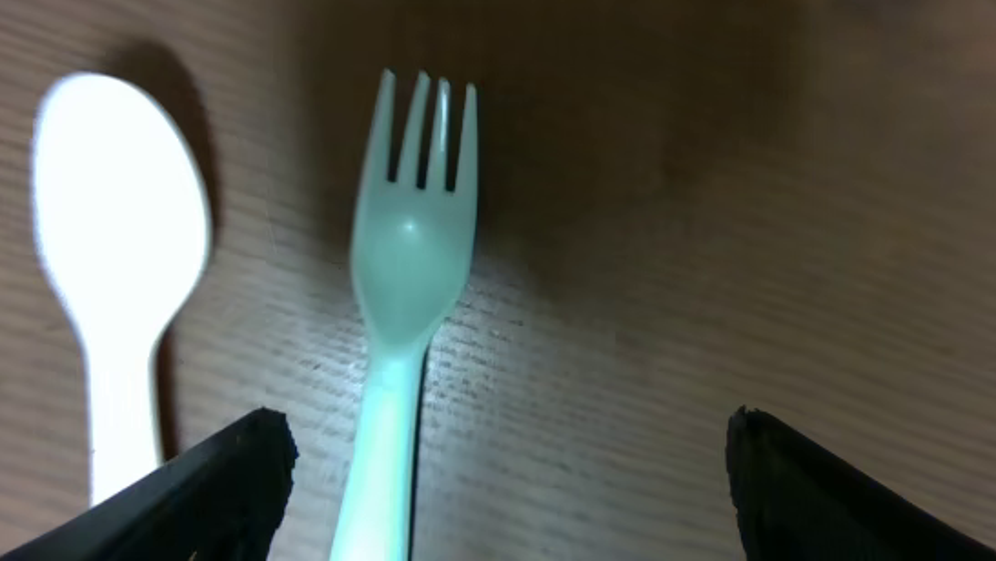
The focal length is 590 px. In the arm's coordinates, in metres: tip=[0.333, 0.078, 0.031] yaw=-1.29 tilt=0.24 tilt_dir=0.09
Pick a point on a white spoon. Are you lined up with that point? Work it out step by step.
White spoon: pixel (121, 199)
Spot straight below the gripper: (491, 338)
Offset right in the picture: about -0.076 m
Offset up in the picture: about 0.033 m
Picture right, in the arm's axes = (cos(yaw), sin(yaw)) = (cos(-1.29), sin(-1.29)) = (0.277, -0.961)
Picture up, in the arm's axes = (-sin(yaw), cos(yaw)) = (0.961, 0.277)
Move = offset right * picture right + offset up * picture up = -0.076 * (0.277, -0.961) + 0.033 * (0.961, 0.277) = (0.011, 0.082) m
New position = tip + move = (0.333, 0.078) + (0.011, 0.082) = (0.344, 0.160) m
Distance to move = sqrt(0.011^2 + 0.082^2) = 0.083 m
Lined up (within 0.02 m)? 0.083 >= 0.02, so no
